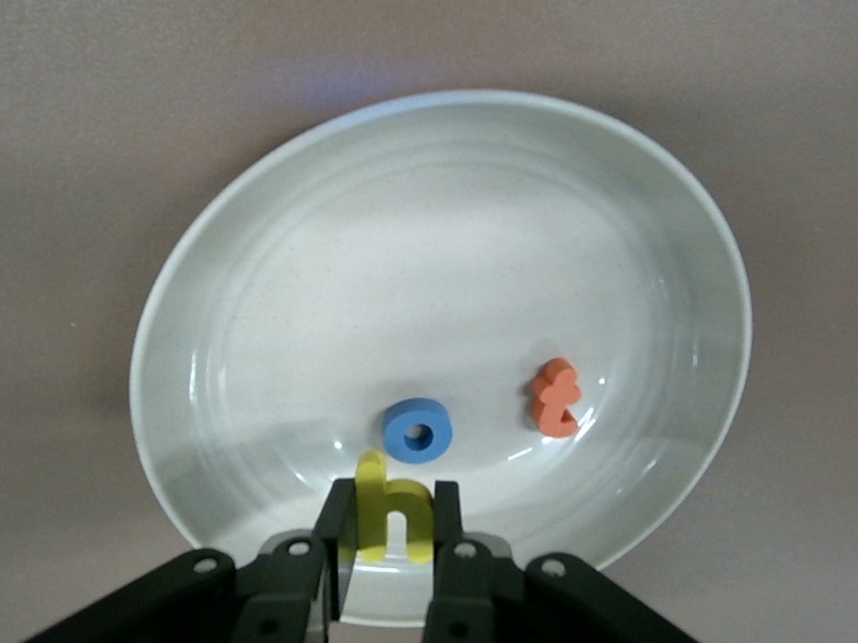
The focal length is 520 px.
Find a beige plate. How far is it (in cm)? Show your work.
Location: (443, 215)
Endpoints: (139, 323), (752, 332)
Size in the image = √((752 − 139)² + (332 − 323)²) = 613 px
Real size ≈ 18.4 cm
Depth = focal length × real size / size in the image = 520 × 18.4 / 613 = 15.6 cm
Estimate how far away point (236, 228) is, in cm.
14.0
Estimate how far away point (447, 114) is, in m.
0.14
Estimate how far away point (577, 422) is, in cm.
20.1
